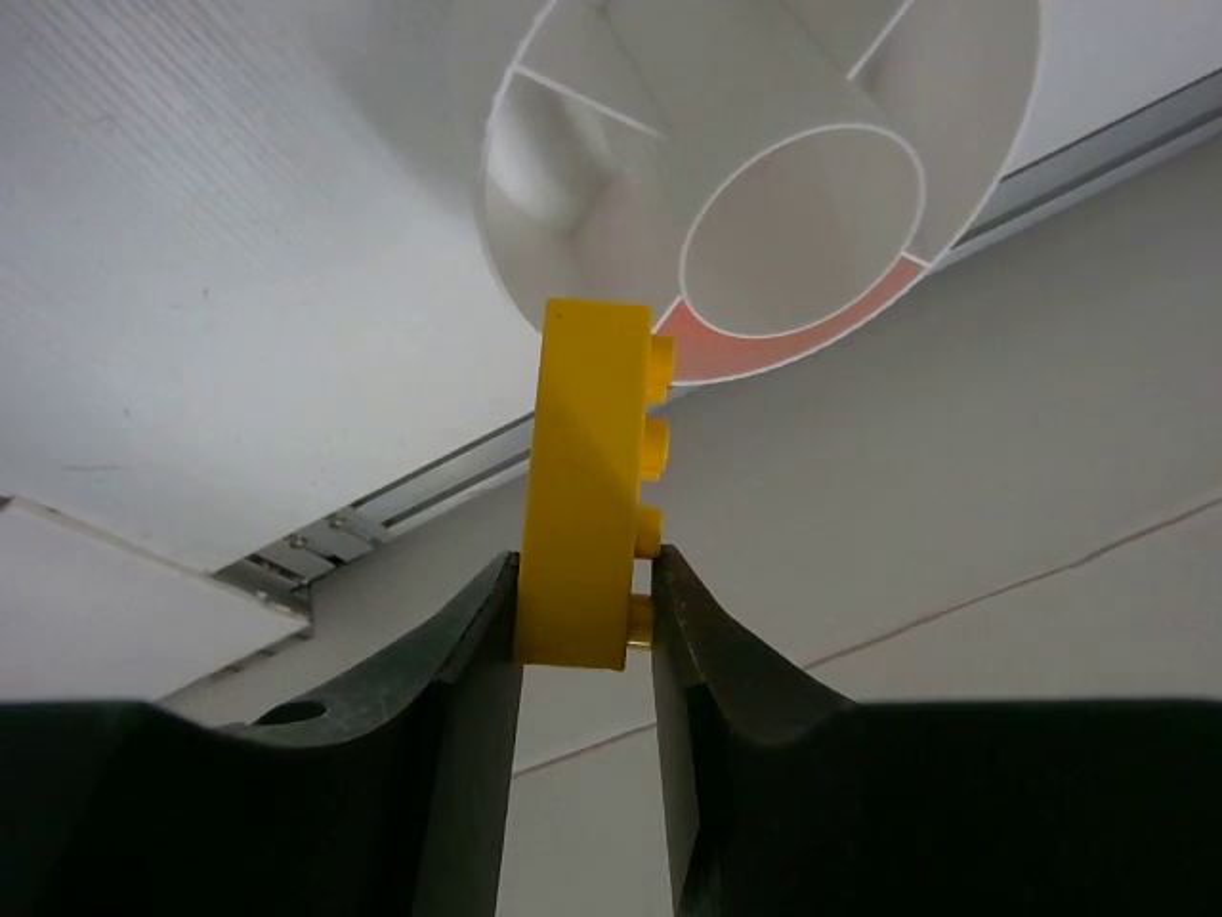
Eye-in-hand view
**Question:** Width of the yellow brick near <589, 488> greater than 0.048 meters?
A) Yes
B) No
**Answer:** B

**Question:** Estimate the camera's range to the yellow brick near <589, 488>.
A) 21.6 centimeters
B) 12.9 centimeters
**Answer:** B

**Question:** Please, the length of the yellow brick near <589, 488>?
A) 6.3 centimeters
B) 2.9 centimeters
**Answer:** A

